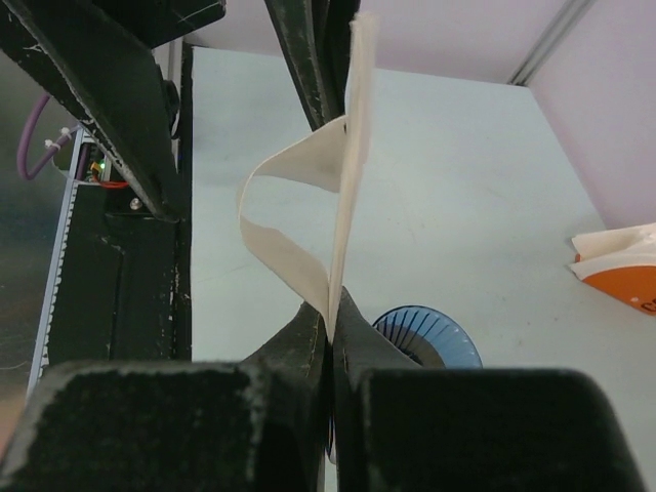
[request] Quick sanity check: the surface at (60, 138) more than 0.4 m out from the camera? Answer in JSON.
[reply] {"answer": true}
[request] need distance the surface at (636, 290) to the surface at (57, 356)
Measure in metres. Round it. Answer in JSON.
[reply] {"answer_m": 0.77}
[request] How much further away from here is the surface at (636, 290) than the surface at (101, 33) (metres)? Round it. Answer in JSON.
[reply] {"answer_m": 0.46}
